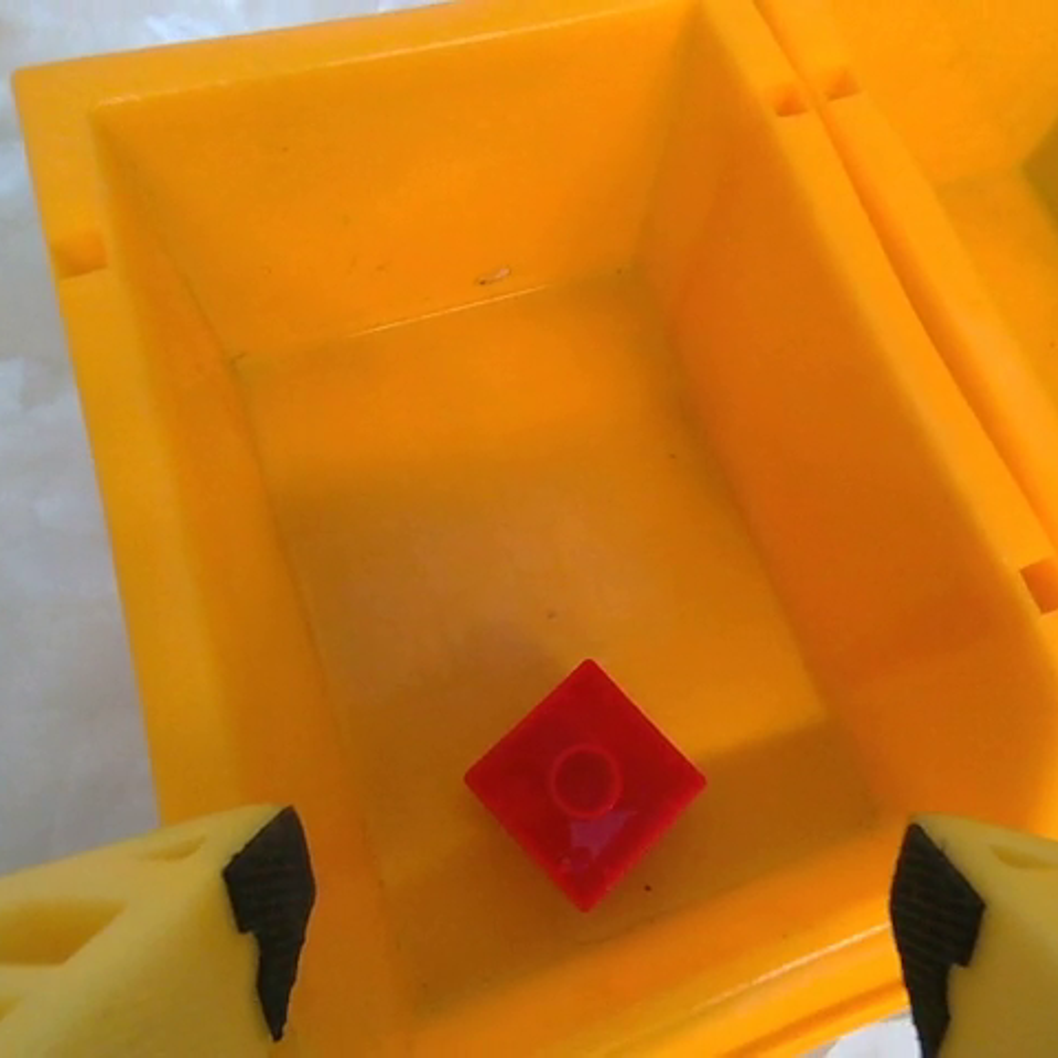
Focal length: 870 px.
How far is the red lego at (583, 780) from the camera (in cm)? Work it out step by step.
Physical size ≈ 3.2 cm
Edge pixels: (524, 719), (647, 848)
Size in pixels = √((647 - 524)² + (848 - 719)²) = 178 px
Distance = focal length × physical size / size in pixels = 870 × 3.2 / 178 = 15.6 cm
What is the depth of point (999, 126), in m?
0.22
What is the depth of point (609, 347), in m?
0.21
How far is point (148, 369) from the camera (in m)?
0.12
